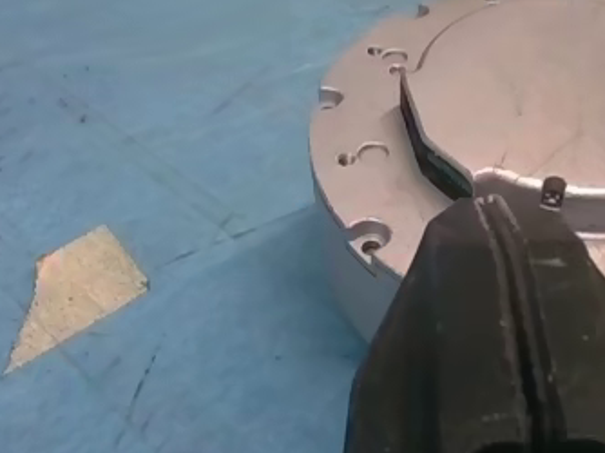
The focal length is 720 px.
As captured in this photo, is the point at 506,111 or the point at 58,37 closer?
the point at 506,111

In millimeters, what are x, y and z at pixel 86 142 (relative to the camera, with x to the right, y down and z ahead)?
(-54, -22, 190)

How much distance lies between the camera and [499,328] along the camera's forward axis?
0.066 meters

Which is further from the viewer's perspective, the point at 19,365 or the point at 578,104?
the point at 19,365

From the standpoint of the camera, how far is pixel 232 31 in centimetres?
23.3

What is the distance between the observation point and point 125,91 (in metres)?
0.208

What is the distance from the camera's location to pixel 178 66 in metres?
0.218

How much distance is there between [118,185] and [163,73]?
53 millimetres

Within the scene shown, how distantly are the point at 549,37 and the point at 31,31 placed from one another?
0.575ft

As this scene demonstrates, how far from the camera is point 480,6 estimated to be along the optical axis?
0.145 metres

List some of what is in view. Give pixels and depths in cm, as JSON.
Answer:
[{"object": "lid", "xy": [600, 107], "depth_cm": 11.4}]

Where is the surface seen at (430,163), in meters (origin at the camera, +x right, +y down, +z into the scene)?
(0.021, -0.010, 0.116)

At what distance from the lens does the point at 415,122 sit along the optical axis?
11.9 centimetres

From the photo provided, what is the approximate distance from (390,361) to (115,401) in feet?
0.243

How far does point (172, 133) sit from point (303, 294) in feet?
0.224

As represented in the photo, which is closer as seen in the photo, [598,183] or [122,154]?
[598,183]

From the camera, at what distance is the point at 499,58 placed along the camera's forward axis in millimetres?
127

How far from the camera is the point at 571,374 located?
61mm
